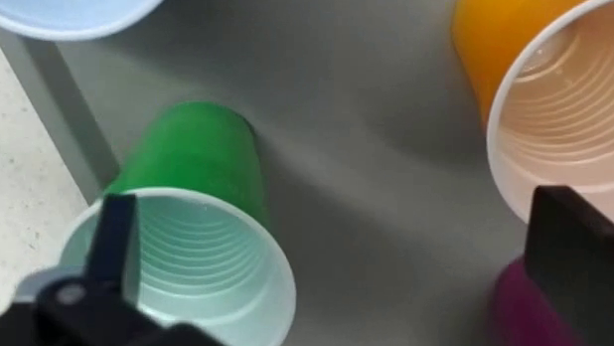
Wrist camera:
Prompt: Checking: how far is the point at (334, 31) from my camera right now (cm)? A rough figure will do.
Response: About 34cm.

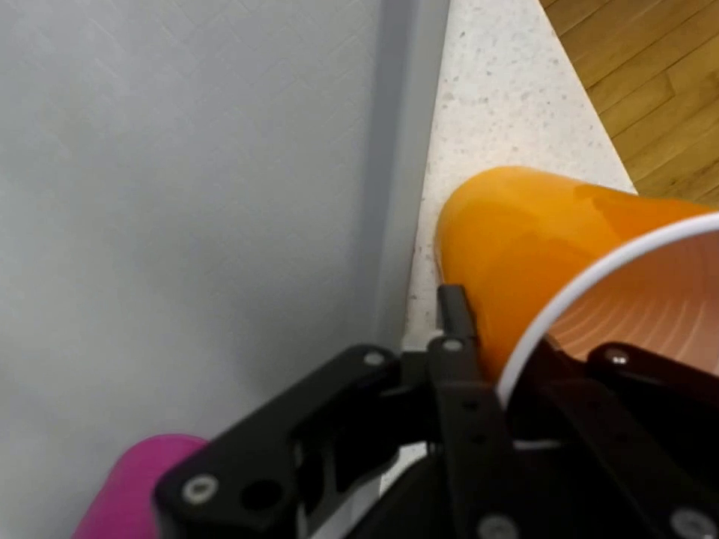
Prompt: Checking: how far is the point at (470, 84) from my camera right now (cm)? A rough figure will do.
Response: About 20cm.

